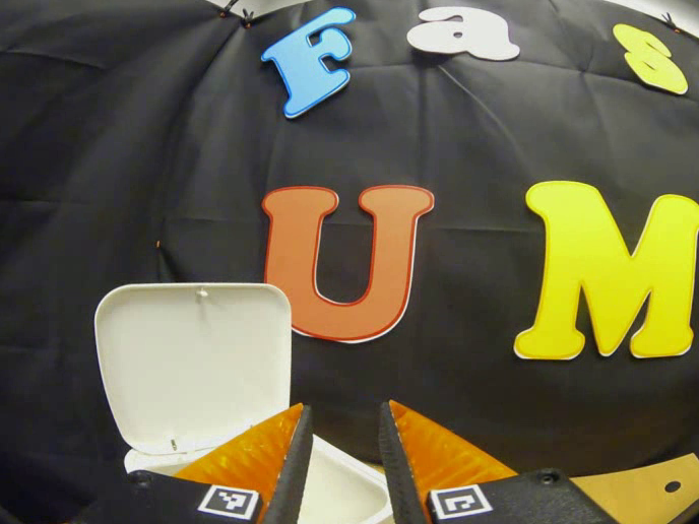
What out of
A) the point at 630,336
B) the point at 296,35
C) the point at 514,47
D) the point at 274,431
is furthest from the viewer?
the point at 296,35

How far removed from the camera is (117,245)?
58.3 centimetres

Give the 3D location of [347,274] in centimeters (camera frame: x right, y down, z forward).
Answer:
(-0.3, 2.5, 55.7)

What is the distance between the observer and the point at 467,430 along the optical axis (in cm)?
46.0

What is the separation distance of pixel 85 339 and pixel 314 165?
64.7 cm

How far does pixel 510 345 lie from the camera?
1.467 ft

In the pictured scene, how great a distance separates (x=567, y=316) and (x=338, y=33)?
0.845 meters

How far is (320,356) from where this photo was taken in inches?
22.05

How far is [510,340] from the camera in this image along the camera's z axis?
44.8 centimetres

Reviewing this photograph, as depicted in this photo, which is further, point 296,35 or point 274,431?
point 296,35

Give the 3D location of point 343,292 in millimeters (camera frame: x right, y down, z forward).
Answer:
(-10, 60, 557)

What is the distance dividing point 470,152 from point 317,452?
54.1cm

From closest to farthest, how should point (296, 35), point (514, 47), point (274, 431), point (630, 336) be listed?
1. point (274, 431)
2. point (630, 336)
3. point (514, 47)
4. point (296, 35)

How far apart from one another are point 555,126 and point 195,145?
75.7cm

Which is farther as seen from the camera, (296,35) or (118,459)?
(296,35)

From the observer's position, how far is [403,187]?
0.531m

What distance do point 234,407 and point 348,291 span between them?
0.312 m

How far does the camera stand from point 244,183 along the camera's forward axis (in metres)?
0.644

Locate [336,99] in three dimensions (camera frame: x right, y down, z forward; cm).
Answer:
(-2.8, -38.5, 59.9)

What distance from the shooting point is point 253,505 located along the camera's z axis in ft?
0.197

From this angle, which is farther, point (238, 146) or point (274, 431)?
point (238, 146)

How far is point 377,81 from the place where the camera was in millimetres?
570

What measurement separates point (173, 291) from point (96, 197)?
0.547 metres
